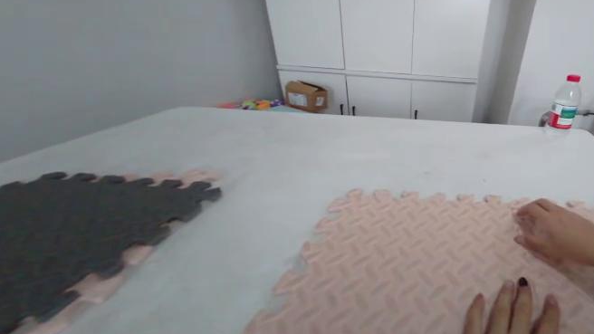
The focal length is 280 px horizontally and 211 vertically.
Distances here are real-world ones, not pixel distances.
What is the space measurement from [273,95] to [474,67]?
46.65 inches

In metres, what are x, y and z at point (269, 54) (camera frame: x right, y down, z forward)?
(-0.182, -0.795, 1.689)

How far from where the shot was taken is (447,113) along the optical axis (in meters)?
1.483

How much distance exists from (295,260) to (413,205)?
17.5cm

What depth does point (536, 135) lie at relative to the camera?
1.931 ft

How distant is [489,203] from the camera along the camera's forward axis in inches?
16.59

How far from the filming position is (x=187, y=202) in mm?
599

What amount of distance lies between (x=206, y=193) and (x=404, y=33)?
1.228 m

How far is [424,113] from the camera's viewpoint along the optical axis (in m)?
1.552

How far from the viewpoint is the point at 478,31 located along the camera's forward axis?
3.425ft

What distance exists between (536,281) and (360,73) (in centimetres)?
149.6

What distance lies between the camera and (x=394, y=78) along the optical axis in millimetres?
1488

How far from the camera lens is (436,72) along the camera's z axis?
1328 mm

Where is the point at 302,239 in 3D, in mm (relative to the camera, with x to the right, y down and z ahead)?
(13, 125, 467)

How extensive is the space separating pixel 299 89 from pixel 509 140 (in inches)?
48.41

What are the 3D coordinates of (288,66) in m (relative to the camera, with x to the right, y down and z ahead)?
(-0.088, -0.722, 1.694)

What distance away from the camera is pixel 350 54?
1.467 meters
